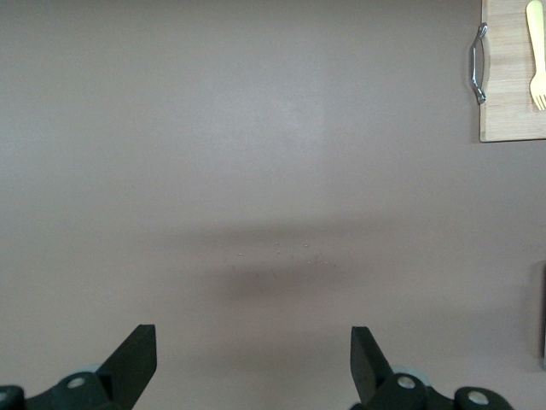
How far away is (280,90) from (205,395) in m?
0.550

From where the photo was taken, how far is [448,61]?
1.691 feet

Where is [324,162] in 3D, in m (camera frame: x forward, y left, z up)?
(0.539, -0.080, 0.075)

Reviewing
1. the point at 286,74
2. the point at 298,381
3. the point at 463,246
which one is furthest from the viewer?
the point at 298,381

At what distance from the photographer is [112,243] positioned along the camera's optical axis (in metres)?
0.561

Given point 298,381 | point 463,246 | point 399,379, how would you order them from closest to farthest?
point 399,379 → point 463,246 → point 298,381

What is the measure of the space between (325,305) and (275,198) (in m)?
0.205

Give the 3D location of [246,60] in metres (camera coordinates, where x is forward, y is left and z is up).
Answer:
(0.518, 0.046, 0.233)

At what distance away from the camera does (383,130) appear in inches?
20.90

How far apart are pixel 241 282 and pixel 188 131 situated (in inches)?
10.44

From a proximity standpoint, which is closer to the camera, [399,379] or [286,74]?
[399,379]

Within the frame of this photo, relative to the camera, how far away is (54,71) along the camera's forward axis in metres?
0.524

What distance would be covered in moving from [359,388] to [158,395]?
23.27 inches

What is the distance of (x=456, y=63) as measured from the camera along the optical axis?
1.692 feet

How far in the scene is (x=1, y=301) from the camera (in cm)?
57.8

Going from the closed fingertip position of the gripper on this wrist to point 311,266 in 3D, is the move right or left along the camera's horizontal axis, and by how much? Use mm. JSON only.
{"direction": "right", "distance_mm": 72}

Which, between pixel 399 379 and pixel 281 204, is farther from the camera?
pixel 281 204

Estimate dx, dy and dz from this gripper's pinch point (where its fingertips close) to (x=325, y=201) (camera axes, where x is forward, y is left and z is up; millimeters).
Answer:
(383, -93, 75)

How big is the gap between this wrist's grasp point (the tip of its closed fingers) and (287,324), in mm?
437

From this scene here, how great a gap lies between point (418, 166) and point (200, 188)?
1.177 ft

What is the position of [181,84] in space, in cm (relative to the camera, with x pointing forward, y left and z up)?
(52.4, 15.0, 19.7)

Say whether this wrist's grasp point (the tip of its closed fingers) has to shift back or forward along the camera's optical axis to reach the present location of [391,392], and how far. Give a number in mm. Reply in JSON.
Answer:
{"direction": "back", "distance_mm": 64}

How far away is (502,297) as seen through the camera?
0.567 m

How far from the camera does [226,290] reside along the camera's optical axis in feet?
1.872

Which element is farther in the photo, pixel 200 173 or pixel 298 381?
pixel 298 381

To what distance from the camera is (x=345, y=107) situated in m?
0.527

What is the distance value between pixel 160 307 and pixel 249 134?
33.5 cm
